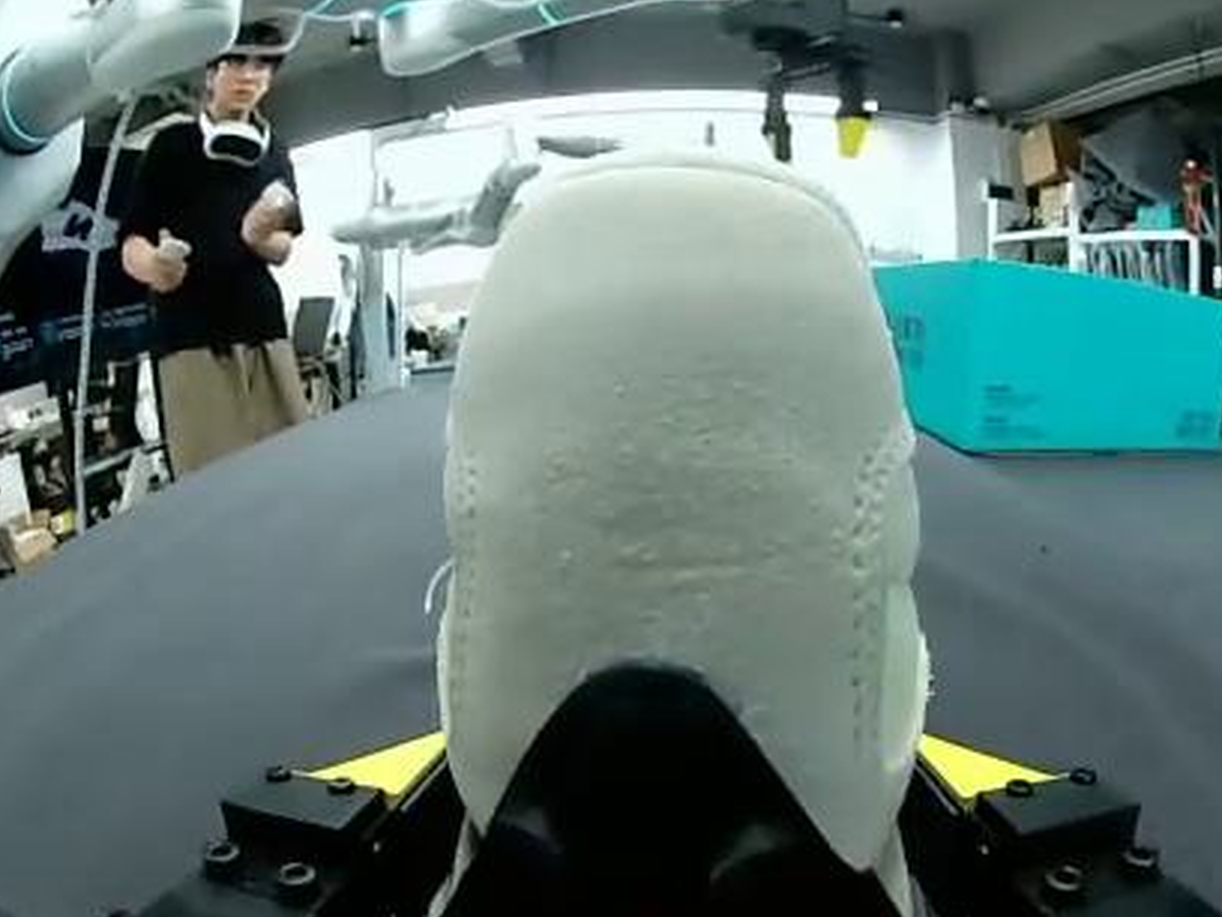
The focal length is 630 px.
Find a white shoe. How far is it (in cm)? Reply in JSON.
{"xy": [681, 486], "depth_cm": 6.4}
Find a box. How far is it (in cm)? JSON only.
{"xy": [1019, 358], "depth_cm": 39.4}
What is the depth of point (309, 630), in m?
0.20
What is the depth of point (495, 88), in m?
3.90
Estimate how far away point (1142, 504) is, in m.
0.31
